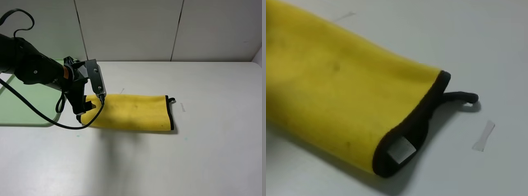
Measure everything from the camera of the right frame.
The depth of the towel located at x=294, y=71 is 19 in.
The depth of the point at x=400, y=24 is 23 in.
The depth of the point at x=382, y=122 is 17 in.
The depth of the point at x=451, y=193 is 16 in.
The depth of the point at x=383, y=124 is 17 in.
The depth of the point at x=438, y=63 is 21 in.
